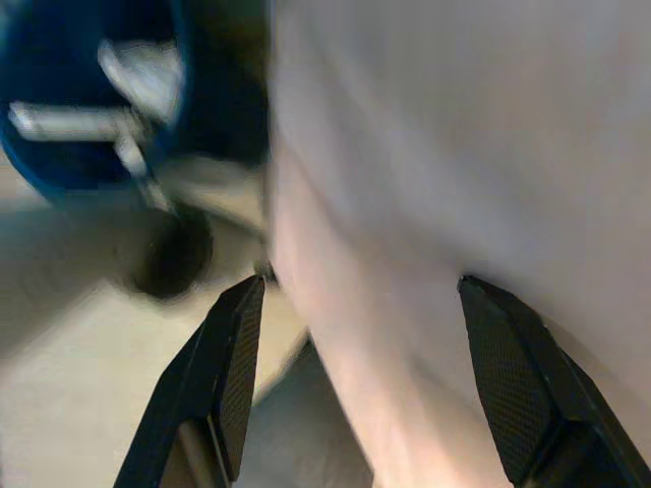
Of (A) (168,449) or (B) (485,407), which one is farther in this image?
(B) (485,407)

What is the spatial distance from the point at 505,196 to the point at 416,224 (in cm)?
2.5

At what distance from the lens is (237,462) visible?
0.08 metres

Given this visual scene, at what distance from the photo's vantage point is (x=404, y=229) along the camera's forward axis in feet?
0.37

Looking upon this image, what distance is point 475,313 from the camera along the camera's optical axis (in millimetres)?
95

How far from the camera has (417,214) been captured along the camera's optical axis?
0.347 feet

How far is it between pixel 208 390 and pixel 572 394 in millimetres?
60

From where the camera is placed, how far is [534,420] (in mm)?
72

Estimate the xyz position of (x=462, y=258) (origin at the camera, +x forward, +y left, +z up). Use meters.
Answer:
(0.102, -0.034, -0.005)

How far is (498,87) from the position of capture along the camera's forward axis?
0.08 m

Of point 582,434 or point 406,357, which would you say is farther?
point 406,357

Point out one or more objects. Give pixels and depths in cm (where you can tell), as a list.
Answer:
- mattress sheet (427, 203): 10.2 cm
- floor (92, 397)

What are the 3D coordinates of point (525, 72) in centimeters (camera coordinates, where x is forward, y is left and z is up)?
(7.8, -3.8, 3.1)

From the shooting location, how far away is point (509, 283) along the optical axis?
94mm

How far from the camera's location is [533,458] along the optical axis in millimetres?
72

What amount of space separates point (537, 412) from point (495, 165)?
0.05 m

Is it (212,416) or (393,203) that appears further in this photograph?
(393,203)
